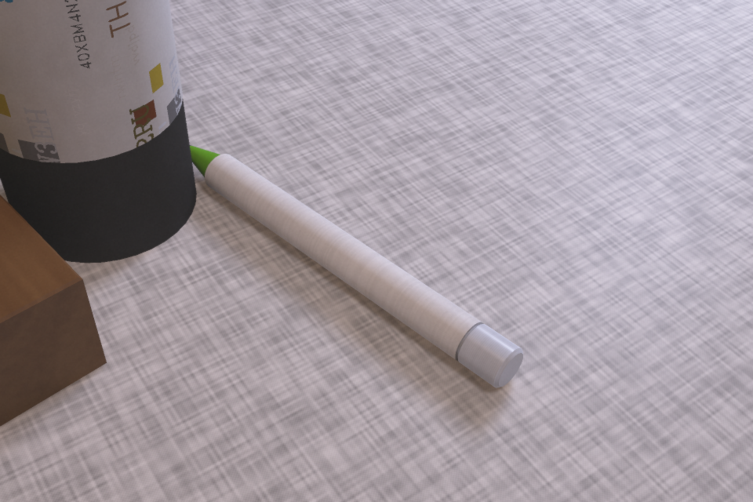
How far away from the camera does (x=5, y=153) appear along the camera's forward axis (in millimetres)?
255

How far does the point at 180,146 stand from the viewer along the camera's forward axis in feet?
0.904

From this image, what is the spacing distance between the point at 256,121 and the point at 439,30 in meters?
0.103

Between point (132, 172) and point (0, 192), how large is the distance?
0.070 m

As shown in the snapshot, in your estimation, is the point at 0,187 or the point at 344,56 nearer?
the point at 0,187

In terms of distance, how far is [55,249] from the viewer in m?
0.276

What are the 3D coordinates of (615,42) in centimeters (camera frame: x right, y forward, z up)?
(10.5, 38.6, 9.1)

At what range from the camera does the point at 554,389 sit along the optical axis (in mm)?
247

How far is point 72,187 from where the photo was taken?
25.7 cm

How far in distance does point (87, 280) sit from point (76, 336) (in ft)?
0.136

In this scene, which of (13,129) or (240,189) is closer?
(13,129)

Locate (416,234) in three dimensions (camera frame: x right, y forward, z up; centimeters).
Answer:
(1.3, 29.2, 0.6)

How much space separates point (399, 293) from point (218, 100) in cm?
13.3

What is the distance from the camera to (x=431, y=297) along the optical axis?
254 mm

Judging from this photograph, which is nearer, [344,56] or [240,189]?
[240,189]

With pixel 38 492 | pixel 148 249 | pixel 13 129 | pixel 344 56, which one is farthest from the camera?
pixel 344 56

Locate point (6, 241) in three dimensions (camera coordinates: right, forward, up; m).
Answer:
(-0.098, 0.234, 0.003)

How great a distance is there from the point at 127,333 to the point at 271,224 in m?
0.057

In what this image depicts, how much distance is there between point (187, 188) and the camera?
0.945 feet

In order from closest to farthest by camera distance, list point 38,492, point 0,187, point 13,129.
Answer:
point 38,492 < point 13,129 < point 0,187

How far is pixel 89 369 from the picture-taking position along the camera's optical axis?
0.245 metres

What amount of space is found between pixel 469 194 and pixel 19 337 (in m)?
0.156

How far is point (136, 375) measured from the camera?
24.7cm
